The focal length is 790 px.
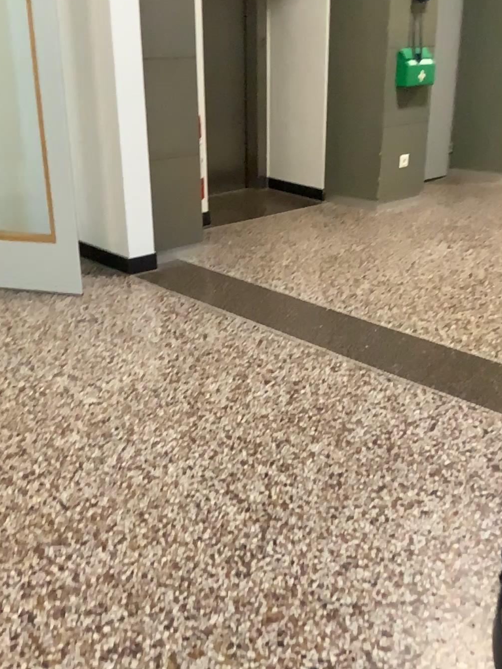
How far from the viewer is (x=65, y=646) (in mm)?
1736

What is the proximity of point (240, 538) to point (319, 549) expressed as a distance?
213 millimetres

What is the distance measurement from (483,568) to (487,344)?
151cm

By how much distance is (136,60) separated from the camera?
4.06m

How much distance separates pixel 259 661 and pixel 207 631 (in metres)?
0.15

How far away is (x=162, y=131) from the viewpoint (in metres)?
4.31

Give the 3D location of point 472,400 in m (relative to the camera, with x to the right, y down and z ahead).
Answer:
(0.80, 0.24, 2.85)

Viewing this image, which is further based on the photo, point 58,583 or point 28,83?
point 28,83

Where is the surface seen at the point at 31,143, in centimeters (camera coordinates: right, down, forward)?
(-102, -90, 373)

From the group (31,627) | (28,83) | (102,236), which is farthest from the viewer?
(102,236)

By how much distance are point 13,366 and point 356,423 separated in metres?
1.41

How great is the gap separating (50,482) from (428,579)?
1139mm

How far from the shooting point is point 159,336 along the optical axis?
3.48m

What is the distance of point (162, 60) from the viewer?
419 cm

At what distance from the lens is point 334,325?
11.8ft

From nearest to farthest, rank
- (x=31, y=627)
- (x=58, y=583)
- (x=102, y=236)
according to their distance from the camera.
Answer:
(x=31, y=627) < (x=58, y=583) < (x=102, y=236)

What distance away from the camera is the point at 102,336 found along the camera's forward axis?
11.4ft

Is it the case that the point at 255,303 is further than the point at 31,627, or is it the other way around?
the point at 255,303

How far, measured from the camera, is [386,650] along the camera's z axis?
5.62ft

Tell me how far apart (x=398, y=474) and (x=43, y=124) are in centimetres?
237

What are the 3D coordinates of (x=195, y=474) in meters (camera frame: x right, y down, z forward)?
(-0.17, 0.43, 2.41)

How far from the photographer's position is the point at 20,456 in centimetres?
252

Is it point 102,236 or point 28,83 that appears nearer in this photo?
point 28,83
